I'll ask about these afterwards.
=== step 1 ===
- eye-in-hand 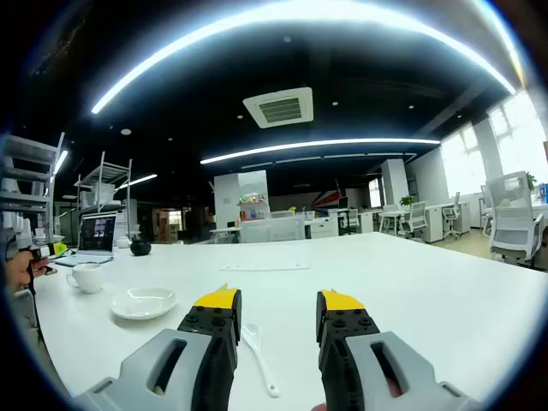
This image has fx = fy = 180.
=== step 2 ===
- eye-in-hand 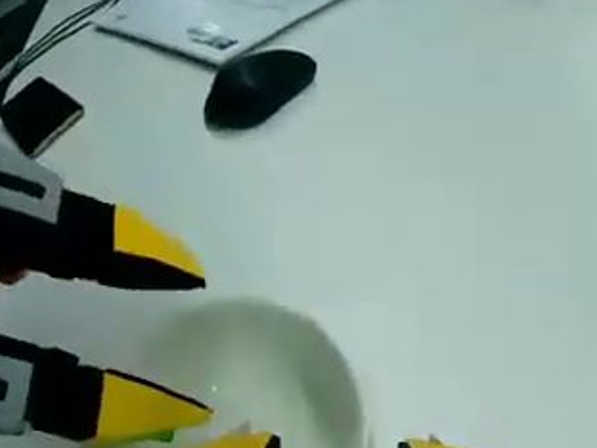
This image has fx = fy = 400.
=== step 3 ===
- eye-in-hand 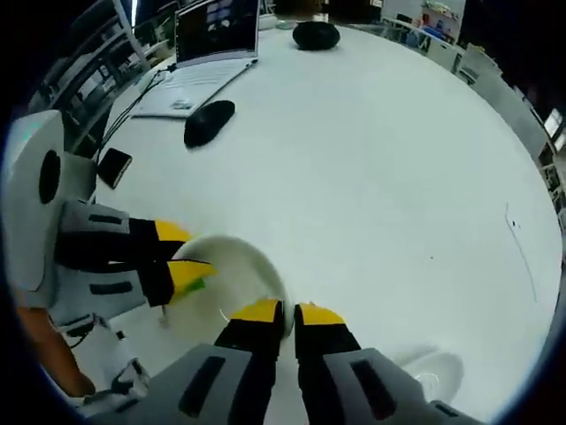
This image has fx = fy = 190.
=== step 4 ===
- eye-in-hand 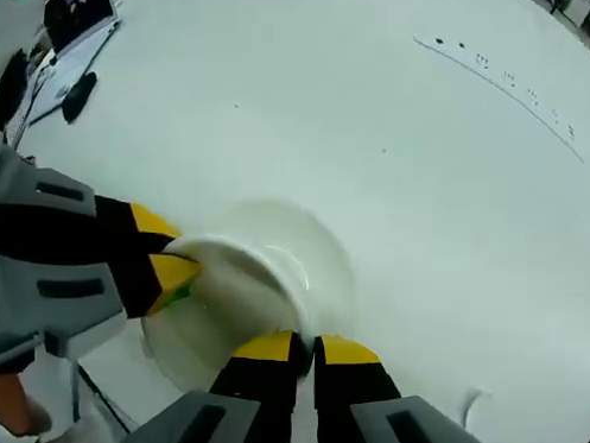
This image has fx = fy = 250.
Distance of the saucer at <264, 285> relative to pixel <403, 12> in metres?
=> They're about 0.37 m apart.
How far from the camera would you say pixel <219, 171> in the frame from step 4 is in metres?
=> About 0.21 m from the camera.
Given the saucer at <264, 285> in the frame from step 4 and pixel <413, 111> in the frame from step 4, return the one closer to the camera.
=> That would be the saucer at <264, 285> in the frame from step 4.
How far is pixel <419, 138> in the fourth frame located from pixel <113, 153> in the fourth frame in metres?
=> I'd say 0.34 m.
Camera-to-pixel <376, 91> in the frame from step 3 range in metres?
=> Somewhere near 0.27 m.
